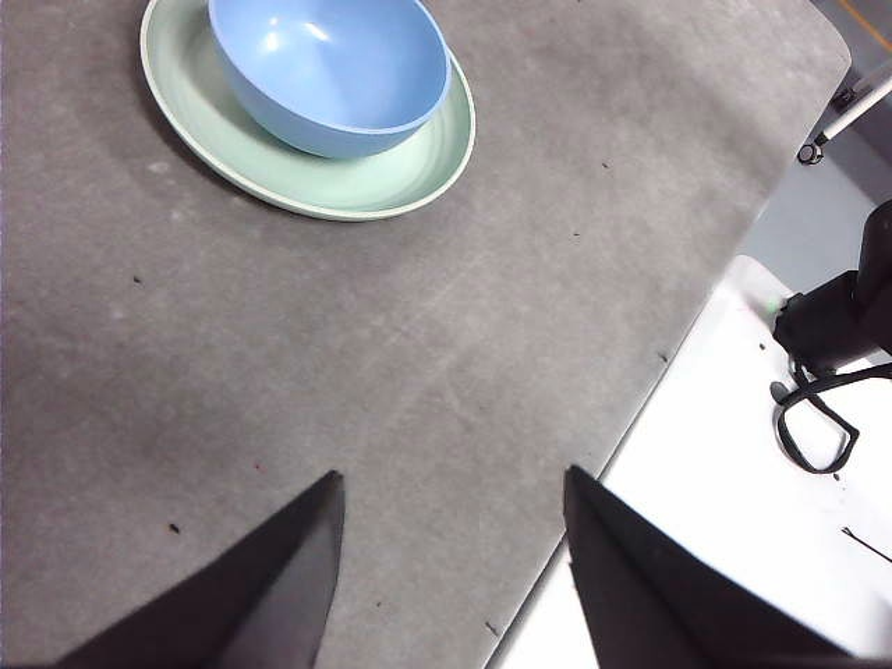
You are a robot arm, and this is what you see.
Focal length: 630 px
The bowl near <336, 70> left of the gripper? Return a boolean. true
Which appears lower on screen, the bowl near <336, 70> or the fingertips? In the shot, the fingertips appear lower than the bowl near <336, 70>.
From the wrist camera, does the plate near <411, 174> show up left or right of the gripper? Left, as far as I can tell.
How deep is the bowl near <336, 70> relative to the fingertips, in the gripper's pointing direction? 348mm forward.
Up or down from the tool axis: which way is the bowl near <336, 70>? Go up.
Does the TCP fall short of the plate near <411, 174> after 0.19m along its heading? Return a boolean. true
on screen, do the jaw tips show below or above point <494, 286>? The jaw tips appear below point <494, 286> in the image.
